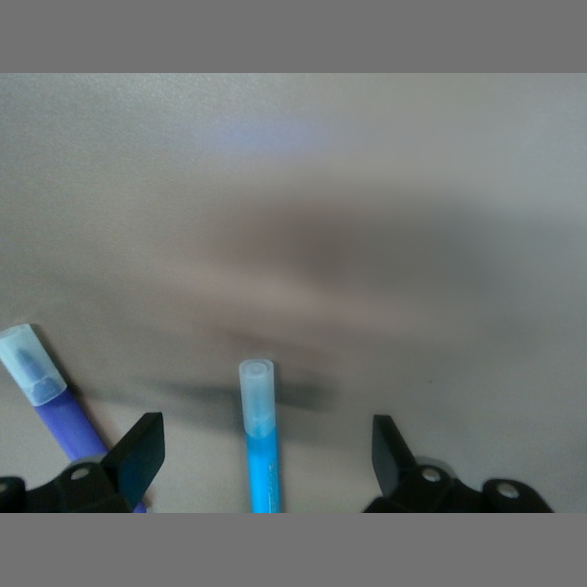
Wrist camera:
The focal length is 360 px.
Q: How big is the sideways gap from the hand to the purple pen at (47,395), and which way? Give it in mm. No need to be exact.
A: 104 to the left
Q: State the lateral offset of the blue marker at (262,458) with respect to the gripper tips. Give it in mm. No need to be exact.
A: 5 to the left
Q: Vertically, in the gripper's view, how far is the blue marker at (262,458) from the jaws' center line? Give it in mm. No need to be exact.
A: 22 down
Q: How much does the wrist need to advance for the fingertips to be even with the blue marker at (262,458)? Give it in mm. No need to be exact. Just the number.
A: 8
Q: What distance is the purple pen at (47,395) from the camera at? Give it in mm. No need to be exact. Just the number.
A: 162
